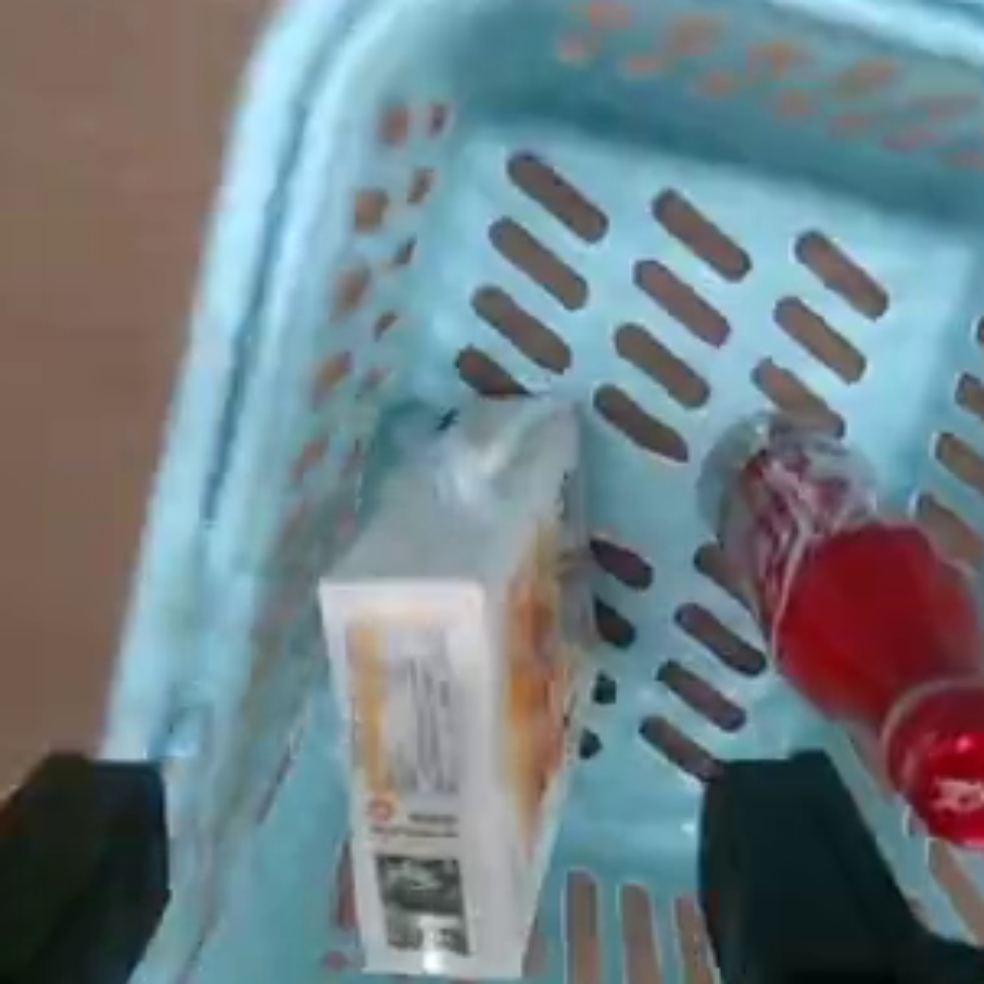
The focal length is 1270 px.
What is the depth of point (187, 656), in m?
0.243
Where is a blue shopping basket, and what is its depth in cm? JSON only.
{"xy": [676, 148], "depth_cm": 39.1}
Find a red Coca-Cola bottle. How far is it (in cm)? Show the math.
Location: (871, 620)
Edge pixels: (810, 697), (952, 567)
Apparent size = √((952 − 810)² + (697 − 567)²) = 193 px
Actual size ≈ 4.6 cm
Distance from the camera = focal length × actual size ÷ apparent size = 1270 × 4.6 ÷ 193 = 30.3 cm
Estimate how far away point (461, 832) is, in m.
0.244
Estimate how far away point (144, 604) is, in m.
0.235
